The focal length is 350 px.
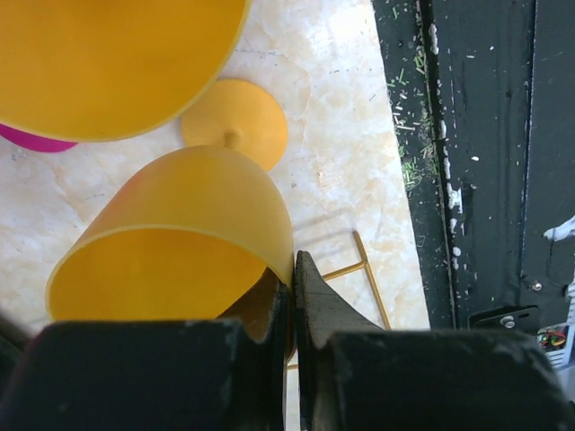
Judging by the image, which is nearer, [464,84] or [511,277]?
[464,84]

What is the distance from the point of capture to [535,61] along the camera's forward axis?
9.15 inches

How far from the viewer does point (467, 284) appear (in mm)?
352

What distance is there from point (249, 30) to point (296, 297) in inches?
7.31

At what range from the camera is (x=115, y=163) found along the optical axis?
10.32 inches

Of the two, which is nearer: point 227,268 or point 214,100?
point 227,268

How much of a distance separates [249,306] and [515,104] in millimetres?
257

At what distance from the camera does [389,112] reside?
9.87 inches

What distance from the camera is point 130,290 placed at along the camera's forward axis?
0.476ft

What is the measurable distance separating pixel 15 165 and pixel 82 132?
0.762 ft

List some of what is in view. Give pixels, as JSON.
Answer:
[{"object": "orange wine glass", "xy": [180, 233]}]

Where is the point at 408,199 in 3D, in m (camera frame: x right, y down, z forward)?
(0.103, -0.014, 0.311)

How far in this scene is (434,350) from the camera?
0.033 meters

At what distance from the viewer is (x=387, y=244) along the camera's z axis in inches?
12.61

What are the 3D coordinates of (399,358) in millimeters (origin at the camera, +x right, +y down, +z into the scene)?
(10, 13, 32)

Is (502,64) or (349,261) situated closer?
(502,64)

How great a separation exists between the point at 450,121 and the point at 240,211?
0.207m

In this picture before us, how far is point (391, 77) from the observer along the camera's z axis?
25.1cm
